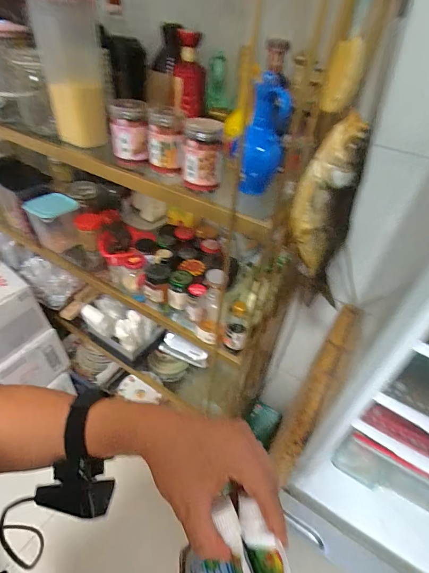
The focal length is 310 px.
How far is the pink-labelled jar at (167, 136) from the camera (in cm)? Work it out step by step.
Opposite edges: (166, 107), (164, 172)
True size ≈ 12.5 cm
Size in pixels = √((166 - 164)² + (172 - 107)²) = 65 px
Depth = focal length · true size / size in pixels = 310 · 12.5 / 65 = 59.6 cm
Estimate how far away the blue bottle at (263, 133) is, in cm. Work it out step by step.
Opposite edges: (277, 76), (252, 195)
True size ≈ 22.2 cm
Size in pixels = √((277 - 252)² + (195 - 76)²) = 122 px
Depth = focal length · true size / size in pixels = 310 · 22.2 / 122 = 56.4 cm
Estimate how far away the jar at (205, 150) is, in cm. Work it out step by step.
Opposite edges: (203, 117), (201, 191)
True size ≈ 13.4 cm
Size in pixels = √((203 - 201)² + (191 - 117)²) = 74 px
Depth = focal length · true size / size in pixels = 310 · 13.4 / 74 = 56.1 cm
